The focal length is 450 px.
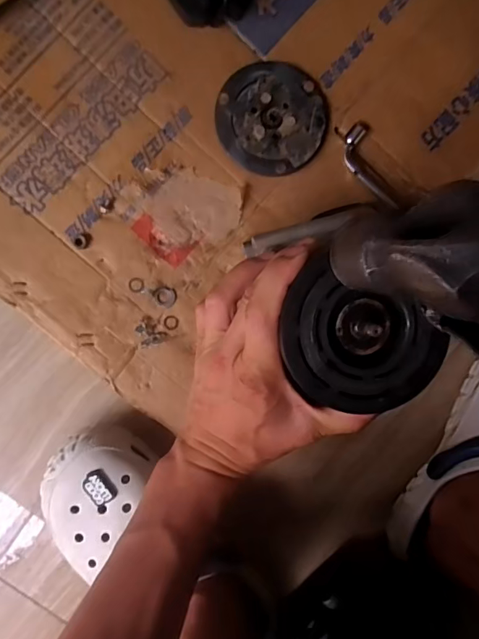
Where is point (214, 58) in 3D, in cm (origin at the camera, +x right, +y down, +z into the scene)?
(-2.3, -23.9, 41.0)

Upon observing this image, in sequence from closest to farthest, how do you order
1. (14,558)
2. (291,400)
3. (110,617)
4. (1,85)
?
(110,617) → (291,400) → (1,85) → (14,558)

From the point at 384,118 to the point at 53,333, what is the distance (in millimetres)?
372

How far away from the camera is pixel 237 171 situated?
0.419 m

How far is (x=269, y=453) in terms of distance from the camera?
0.291 meters

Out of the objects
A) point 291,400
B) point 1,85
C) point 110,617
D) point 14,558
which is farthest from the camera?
point 14,558

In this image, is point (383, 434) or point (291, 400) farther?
point (383, 434)

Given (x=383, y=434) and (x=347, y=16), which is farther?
(x=383, y=434)

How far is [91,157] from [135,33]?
0.117 meters

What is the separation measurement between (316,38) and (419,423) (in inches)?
15.87

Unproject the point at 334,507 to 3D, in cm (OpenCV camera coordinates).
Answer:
(10.2, 20.1, 47.6)

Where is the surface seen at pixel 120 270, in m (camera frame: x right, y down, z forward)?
(-0.110, -0.045, 0.419)

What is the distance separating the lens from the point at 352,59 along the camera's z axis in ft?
1.376

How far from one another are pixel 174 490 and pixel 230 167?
287 mm

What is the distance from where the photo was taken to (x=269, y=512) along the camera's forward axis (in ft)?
1.476

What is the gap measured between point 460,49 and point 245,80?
0.208m

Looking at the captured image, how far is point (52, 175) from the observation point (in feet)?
1.333

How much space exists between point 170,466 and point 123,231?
0.735 ft

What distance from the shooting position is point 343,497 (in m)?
0.478

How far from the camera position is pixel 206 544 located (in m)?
0.270

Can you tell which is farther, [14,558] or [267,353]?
[14,558]

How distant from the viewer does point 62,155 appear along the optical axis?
0.407m

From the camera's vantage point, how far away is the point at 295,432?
28.8 cm
